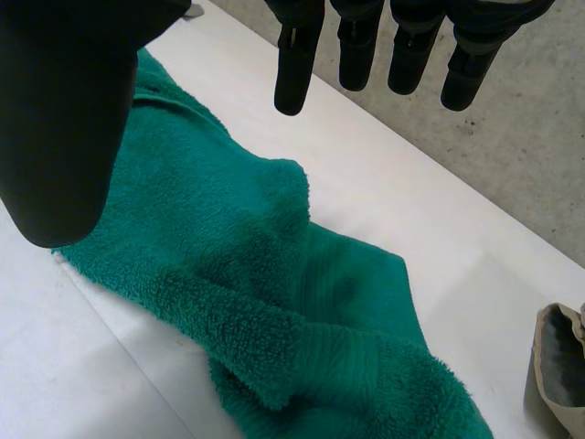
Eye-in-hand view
**Question:** the surface at (217, 39) or the surface at (488, 91) nearer to camera
**Answer:** The surface at (488, 91) is closer to the camera.

**Question:** What's the camera's distance to the surface at (320, 192)?
**Answer:** Roughly 384 millimeters from the viewpoint.

**Question:** How far is the surface at (535, 151) from where the picture was taken?
**Answer:** 503 millimeters.

**Question:** How much is the distance from the surface at (438, 123) to the surface at (535, 151)?
**Answer:** 140 millimeters

**Question:** How far is the surface at (426, 77) to the surface at (217, 39)?
**Answer:** 345 millimeters

**Question:** What is the depth value of the surface at (393, 31)?
**Answer:** About 566 millimeters from the camera.

**Question:** How far away does the surface at (426, 77) sit from the point where this was shot?
**Answer:** Estimated at 555 millimeters.

